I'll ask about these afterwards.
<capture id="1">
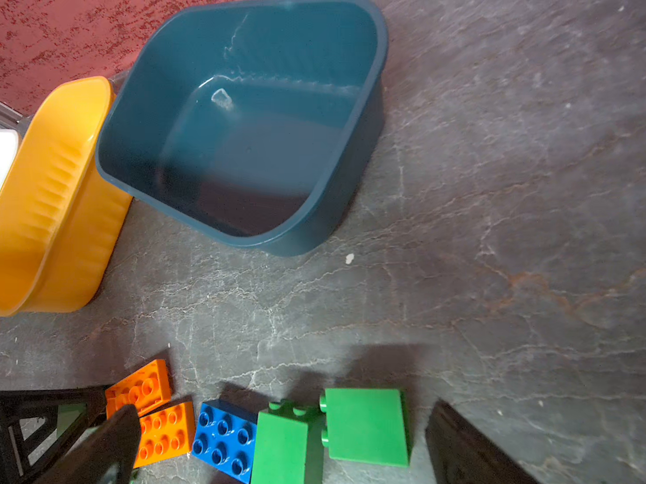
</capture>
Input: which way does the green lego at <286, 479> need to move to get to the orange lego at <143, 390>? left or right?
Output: Left.
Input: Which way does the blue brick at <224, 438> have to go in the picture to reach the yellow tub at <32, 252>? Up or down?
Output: Up.
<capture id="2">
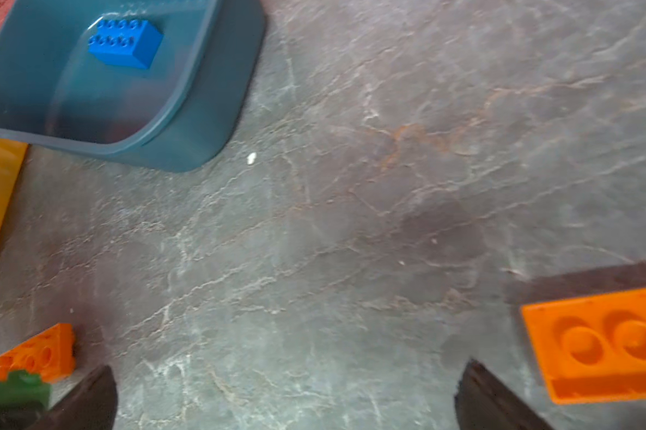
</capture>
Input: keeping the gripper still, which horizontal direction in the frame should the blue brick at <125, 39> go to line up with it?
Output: Right.
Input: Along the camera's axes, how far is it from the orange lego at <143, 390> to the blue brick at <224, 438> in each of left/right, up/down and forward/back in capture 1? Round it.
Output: Right 8 cm, then down 1 cm, then back 5 cm.
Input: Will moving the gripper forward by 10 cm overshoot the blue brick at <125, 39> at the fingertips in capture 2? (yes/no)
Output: No.
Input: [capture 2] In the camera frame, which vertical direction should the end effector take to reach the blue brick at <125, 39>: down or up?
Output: Up.
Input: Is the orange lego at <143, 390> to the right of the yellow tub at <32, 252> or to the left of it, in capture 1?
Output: Right.
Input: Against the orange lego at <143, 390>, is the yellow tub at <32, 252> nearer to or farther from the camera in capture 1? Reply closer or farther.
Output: Farther.
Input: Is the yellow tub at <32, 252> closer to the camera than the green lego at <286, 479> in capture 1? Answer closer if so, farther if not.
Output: Farther.
